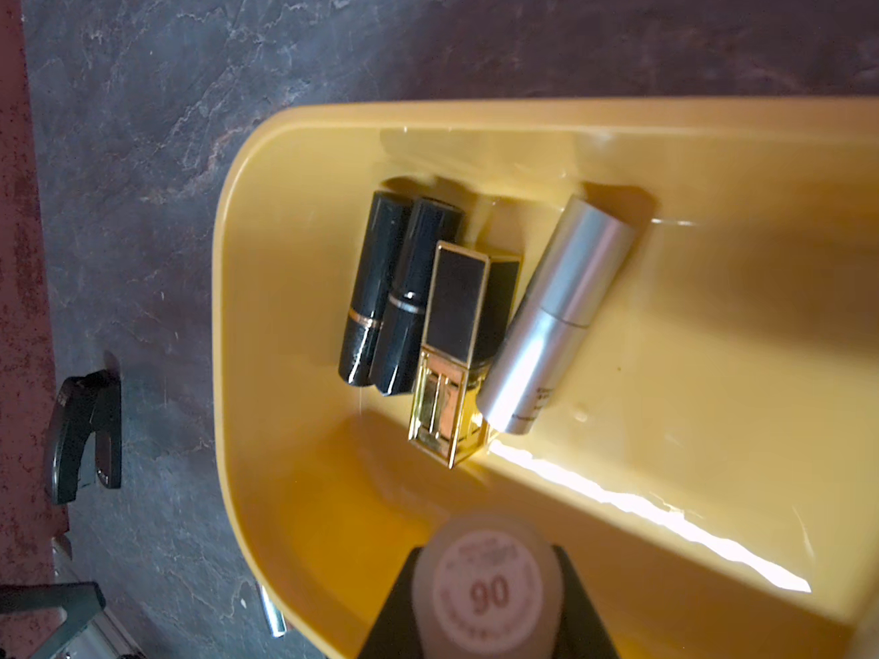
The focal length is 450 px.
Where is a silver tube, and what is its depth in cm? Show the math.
Pixel: (588, 246)
Opposite edges: (495, 429), (604, 213)
Size in pixels = sqrt((604 - 495)**2 + (429 - 213)**2) = 242 px
Real size ~ 7.4 cm
Depth = focal length * real size / size in pixels = 450 * 7.4 / 242 = 13.8 cm
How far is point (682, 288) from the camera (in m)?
0.138
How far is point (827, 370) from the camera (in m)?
0.122
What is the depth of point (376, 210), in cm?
17.7
